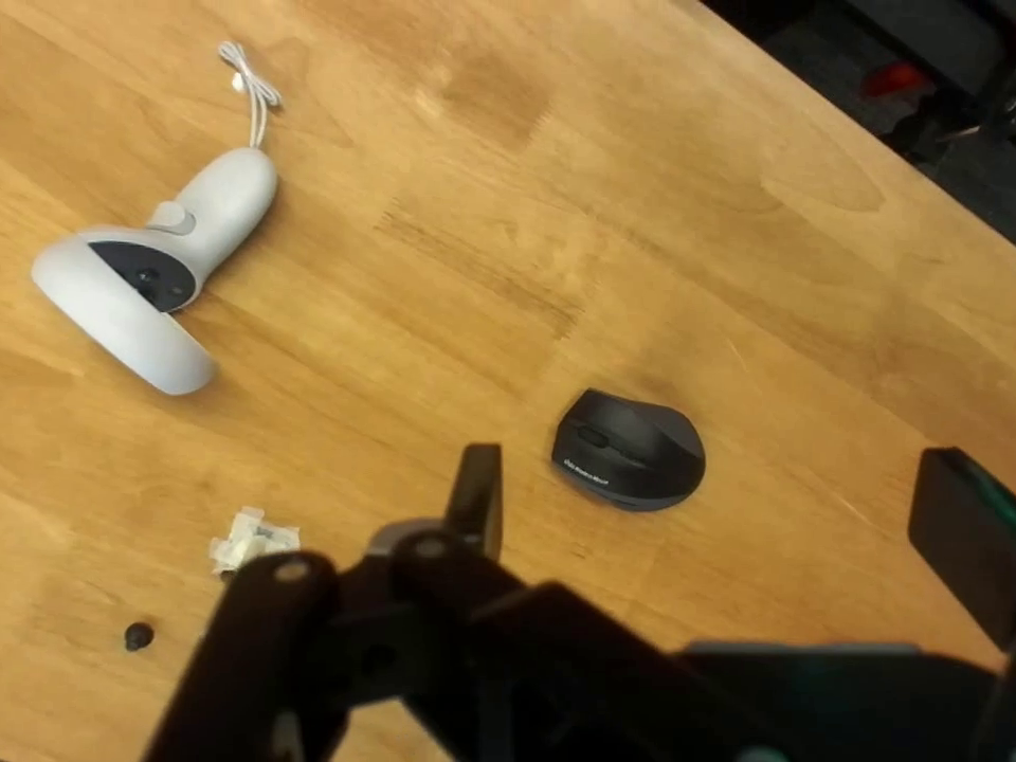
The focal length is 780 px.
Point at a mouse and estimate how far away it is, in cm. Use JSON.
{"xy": [630, 451], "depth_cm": 47.9}
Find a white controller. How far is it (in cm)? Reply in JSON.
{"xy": [159, 265], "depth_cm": 40.1}
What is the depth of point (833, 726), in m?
0.08
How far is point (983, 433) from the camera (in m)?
0.56
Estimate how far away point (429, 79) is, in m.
0.46
